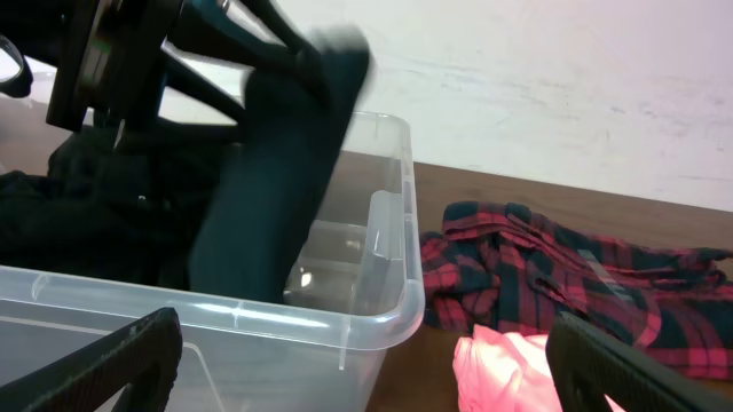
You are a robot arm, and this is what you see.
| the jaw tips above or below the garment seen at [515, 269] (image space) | below |
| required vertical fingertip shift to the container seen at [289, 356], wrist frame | down: 5.6 cm |
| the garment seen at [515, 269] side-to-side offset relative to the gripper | right: 13.1 cm |
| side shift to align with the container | left: 3.2 cm |
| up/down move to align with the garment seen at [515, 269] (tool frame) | down: 11.4 cm |
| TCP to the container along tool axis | 4.7 cm |
